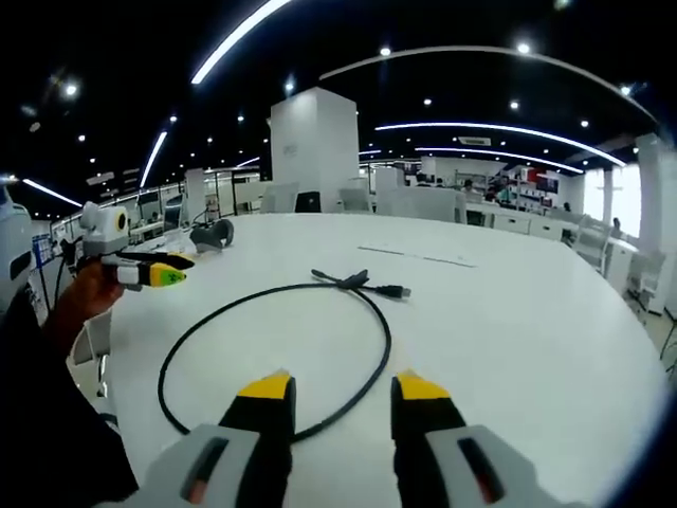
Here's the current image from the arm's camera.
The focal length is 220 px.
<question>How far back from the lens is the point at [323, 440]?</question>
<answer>0.120 m.</answer>
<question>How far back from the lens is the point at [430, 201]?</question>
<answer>1.094 m.</answer>
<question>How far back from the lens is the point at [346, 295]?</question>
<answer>0.329 m.</answer>
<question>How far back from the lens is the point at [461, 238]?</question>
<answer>0.641 m.</answer>
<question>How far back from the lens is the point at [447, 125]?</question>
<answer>3.897 m.</answer>
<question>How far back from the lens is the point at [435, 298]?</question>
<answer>0.301 m.</answer>
